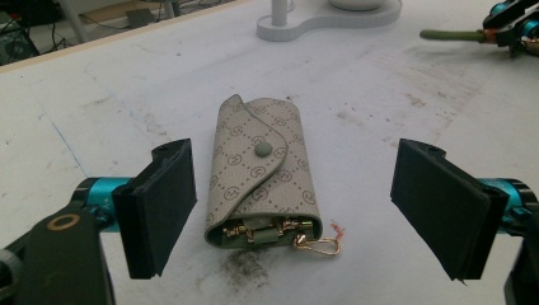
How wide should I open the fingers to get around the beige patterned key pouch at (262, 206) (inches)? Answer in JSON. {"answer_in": 2.2}
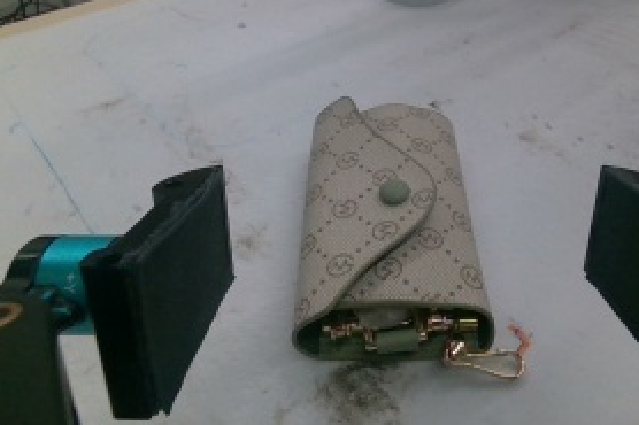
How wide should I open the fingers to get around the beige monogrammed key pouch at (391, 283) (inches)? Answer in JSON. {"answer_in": 2.3}
